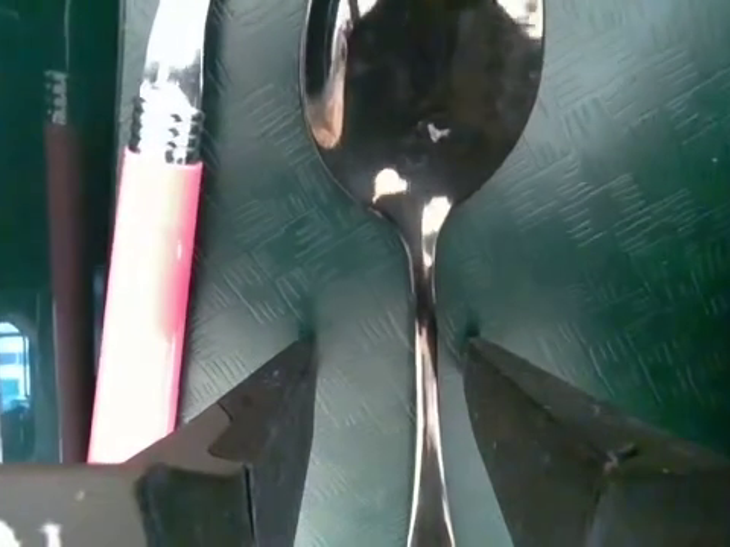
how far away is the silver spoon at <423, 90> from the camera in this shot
0.086 m
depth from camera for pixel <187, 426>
0.064 m
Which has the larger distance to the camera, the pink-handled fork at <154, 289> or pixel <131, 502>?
the pink-handled fork at <154, 289>
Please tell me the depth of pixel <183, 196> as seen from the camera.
0.091 m
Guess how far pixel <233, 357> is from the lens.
0.112 m
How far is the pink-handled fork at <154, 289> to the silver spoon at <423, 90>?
0.062 m
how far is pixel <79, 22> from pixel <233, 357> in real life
0.072 m
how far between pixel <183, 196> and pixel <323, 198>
0.027 m
